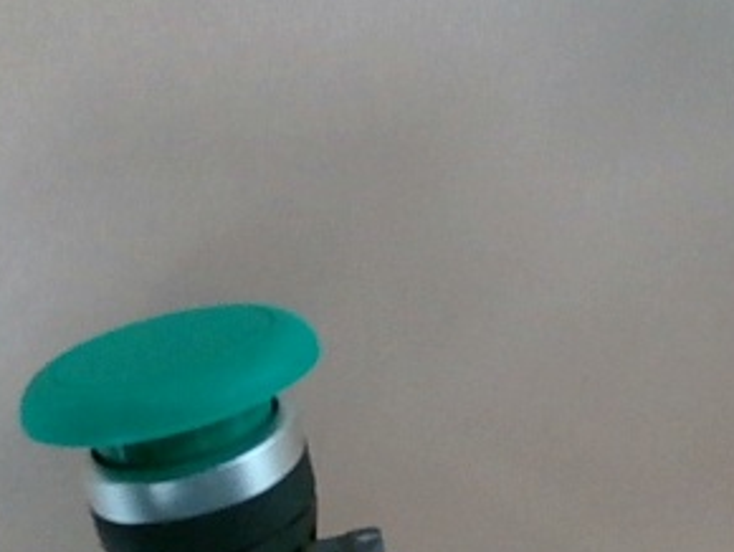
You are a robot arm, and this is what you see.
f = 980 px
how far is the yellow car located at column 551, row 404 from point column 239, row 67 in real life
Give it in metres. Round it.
not visible
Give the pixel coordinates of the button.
column 173, row 381
